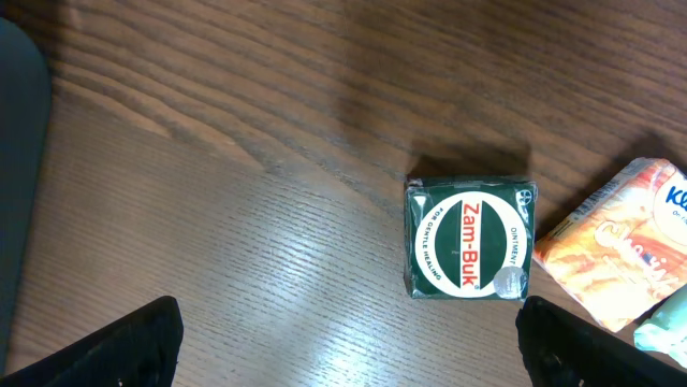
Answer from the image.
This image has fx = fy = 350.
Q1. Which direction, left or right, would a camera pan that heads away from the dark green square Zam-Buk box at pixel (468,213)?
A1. left

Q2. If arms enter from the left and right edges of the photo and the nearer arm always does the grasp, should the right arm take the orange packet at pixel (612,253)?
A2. yes

